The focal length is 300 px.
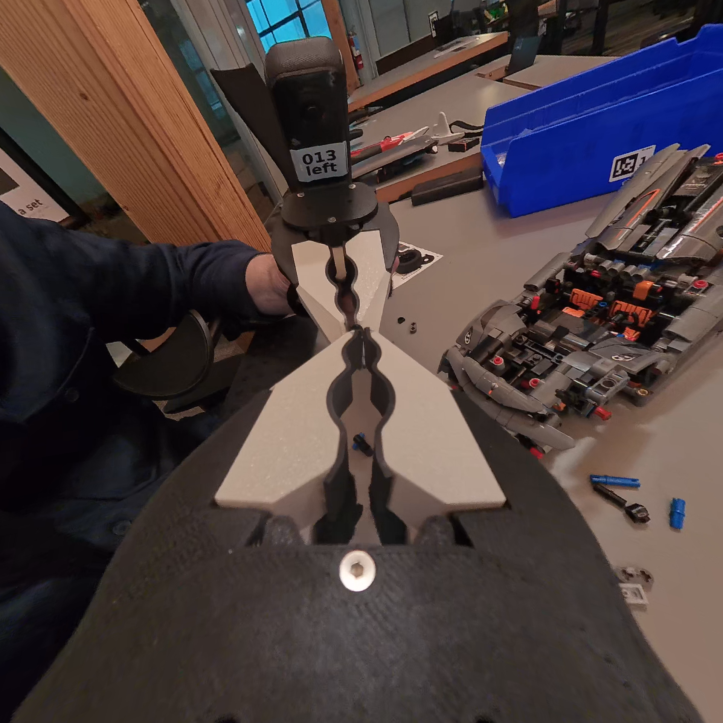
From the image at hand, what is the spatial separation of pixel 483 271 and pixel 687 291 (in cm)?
19.9

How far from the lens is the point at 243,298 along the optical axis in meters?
0.361

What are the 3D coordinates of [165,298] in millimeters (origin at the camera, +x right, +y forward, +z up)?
(-233, 361, 75)

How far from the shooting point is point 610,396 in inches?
6.03

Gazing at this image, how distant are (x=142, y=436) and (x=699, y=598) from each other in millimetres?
427

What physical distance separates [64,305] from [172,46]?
16.242 ft

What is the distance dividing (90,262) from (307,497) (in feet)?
1.276

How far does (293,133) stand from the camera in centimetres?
19.2

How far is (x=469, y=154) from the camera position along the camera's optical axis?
58.7cm

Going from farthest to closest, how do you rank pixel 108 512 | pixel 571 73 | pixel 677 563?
pixel 571 73, pixel 108 512, pixel 677 563

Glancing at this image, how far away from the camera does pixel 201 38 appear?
316.7 centimetres

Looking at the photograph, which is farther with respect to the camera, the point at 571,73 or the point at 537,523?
the point at 571,73

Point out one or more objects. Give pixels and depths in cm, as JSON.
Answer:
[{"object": "black axle", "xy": [622, 502], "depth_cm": 17.9}, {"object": "blue bin", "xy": [586, 137], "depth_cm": 35.6}]

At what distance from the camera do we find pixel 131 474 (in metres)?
0.283

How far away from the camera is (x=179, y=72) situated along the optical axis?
3567mm

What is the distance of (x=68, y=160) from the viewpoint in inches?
93.27

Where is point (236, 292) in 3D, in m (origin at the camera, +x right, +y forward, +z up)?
(-0.148, 0.358, 0.082)

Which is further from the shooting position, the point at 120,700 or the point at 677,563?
the point at 677,563
